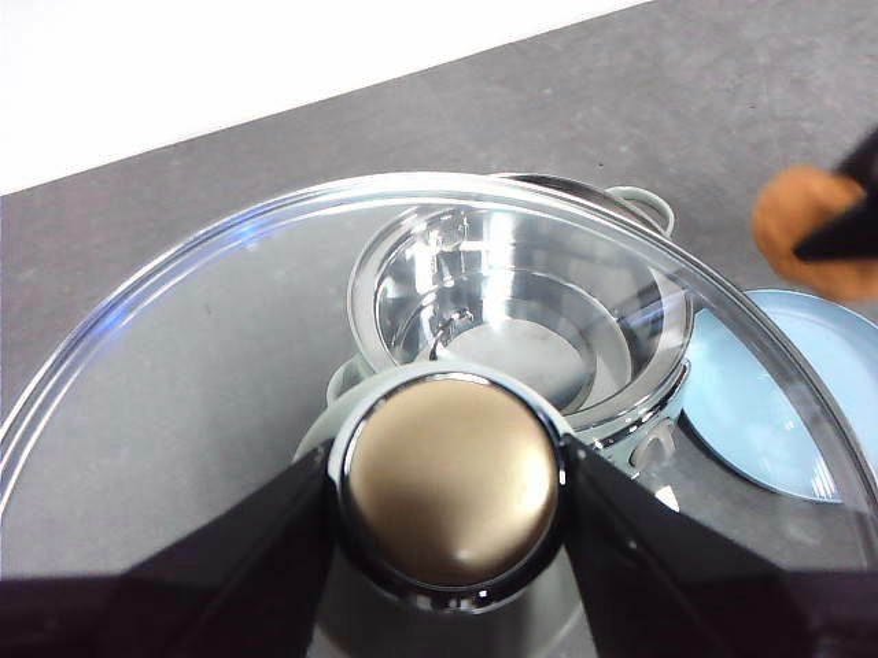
From the image, the width of the rounded knob is estimated at 36 millimeters.
The camera is separated from the rounded knob by 107 millimeters.
Between the rounded knob at pixel (453, 472) and the lid at pixel (181, 396), the distance is 511 millimeters.
The camera sees the lid at pixel (181, 396) at a depth of 557 millimeters.
